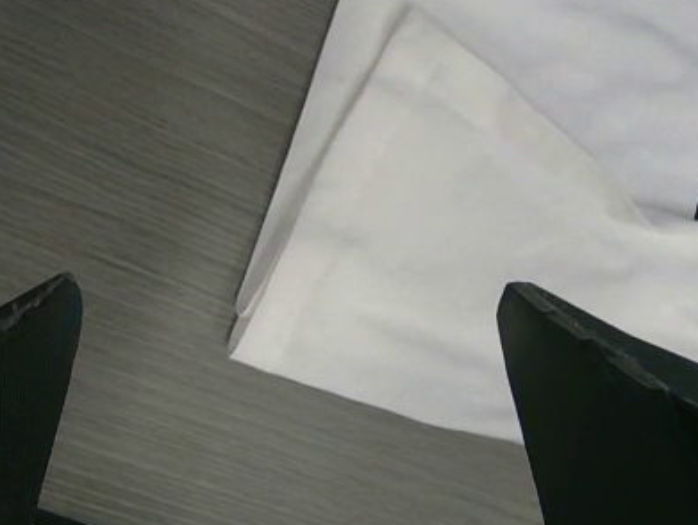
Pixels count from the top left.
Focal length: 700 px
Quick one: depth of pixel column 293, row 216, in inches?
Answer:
Depth: 12 inches.
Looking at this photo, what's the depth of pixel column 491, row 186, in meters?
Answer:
Pixel column 491, row 186 sits about 0.32 meters away.
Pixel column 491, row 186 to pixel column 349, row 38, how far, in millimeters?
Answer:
It comes to 92 millimeters.
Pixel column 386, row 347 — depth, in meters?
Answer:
It's about 0.33 meters away.
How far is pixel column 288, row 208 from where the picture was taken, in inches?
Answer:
The depth is 12 inches.
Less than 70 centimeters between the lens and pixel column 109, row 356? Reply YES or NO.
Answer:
YES
